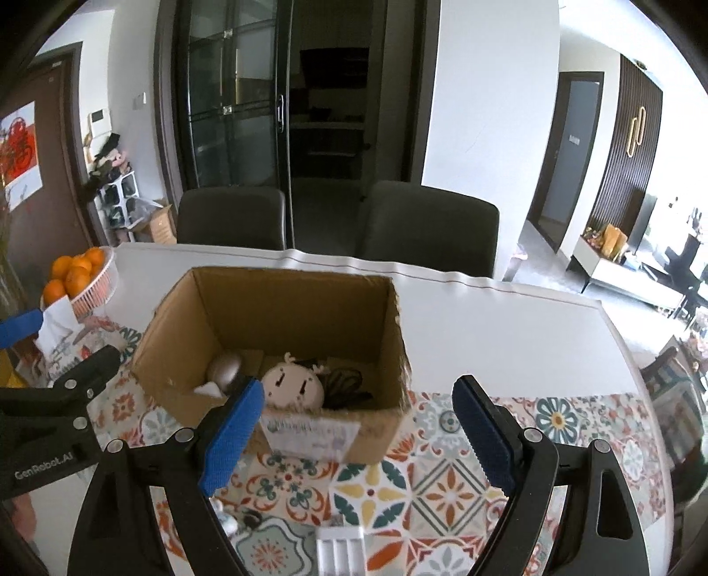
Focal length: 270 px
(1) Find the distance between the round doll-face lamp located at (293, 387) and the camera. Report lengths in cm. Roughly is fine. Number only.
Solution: 27
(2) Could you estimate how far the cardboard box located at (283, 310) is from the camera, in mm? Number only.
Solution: 306
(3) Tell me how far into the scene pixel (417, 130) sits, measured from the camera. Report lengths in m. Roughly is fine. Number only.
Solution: 1.03
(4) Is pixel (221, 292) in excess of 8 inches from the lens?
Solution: Yep.
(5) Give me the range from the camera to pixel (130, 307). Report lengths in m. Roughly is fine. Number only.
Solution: 0.43
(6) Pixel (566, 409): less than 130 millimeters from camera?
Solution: Nope.
